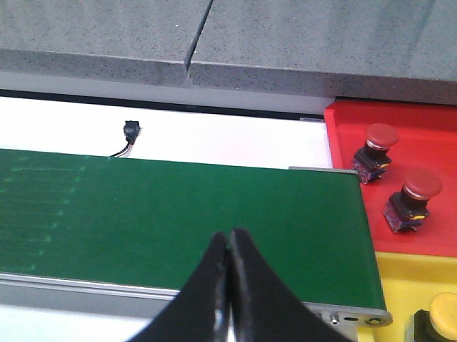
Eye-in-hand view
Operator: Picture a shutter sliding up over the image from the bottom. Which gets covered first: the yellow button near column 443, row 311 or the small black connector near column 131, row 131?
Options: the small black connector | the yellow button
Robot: the yellow button
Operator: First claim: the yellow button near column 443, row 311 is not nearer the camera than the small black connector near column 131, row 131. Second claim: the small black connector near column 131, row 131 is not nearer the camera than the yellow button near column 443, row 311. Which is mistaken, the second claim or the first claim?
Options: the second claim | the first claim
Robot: the first claim
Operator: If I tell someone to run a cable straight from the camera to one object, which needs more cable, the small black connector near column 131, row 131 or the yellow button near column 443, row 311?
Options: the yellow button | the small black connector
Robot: the small black connector
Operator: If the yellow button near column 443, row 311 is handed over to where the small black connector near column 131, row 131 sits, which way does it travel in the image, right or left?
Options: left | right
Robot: left
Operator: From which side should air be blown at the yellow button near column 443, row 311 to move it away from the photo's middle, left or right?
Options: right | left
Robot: left
